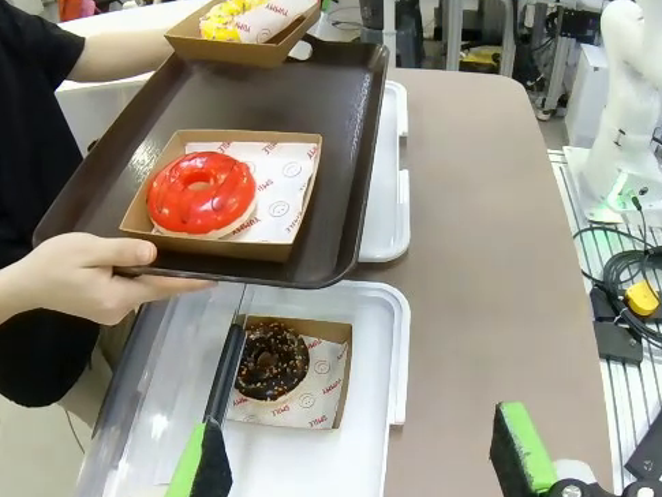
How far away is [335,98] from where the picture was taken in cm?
51.7

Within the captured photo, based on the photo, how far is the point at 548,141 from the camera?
2298 mm

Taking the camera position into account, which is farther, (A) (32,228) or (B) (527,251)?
(B) (527,251)

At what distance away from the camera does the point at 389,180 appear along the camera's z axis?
742 millimetres

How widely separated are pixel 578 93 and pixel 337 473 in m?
2.25

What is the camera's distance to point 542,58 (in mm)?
2360

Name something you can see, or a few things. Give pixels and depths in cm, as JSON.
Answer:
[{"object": "white tray", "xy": [303, 494], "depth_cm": 44.9}]

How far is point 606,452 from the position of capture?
0.46m

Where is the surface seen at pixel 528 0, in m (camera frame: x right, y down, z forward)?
(0.933, -1.174, 2.015)

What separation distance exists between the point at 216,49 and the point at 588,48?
220.1 cm

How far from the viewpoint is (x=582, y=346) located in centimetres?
55.1

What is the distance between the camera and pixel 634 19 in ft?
2.23

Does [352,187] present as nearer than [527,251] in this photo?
Yes

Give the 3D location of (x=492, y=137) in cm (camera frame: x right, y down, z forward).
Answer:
(28.4, -19.8, 83.4)

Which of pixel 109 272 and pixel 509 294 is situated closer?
pixel 109 272

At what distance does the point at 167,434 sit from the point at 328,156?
336 mm

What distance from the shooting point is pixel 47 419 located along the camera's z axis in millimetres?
1427

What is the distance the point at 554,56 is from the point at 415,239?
82.14 inches
